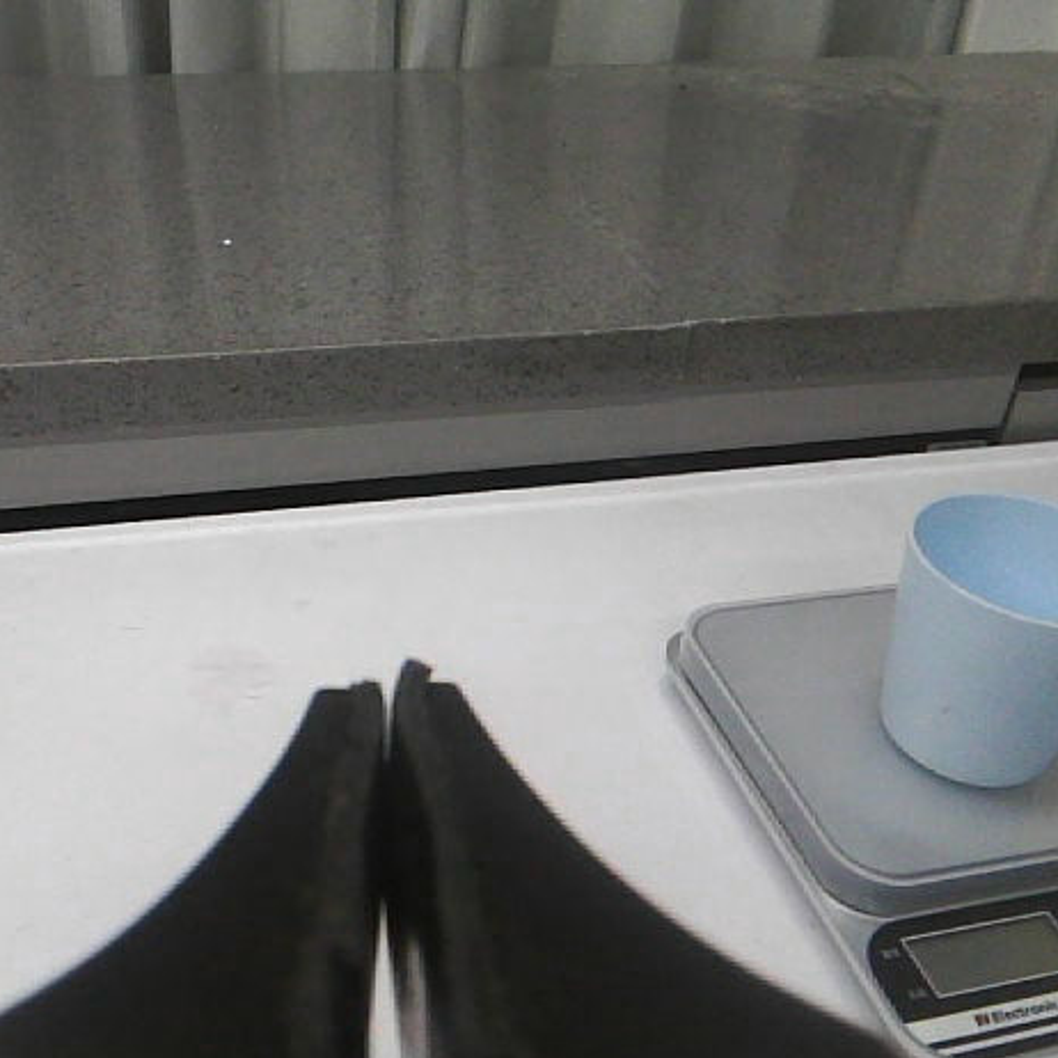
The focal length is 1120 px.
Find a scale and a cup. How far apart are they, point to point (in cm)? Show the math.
Scale: at (965, 898), depth ≈ 36.8 cm
Cup: at (1001, 658), depth ≈ 34.9 cm
Offset in the image plane ≈ 8.1 cm
Depth offset = 36.8 - 34.9 = 1.9 cm
Distance = √(offset in the image plane² + depth offset²) = √(8.1² + 1.9²) = 8.3 cm
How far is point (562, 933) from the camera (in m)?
0.071
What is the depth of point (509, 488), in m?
0.630
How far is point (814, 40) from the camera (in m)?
1.176
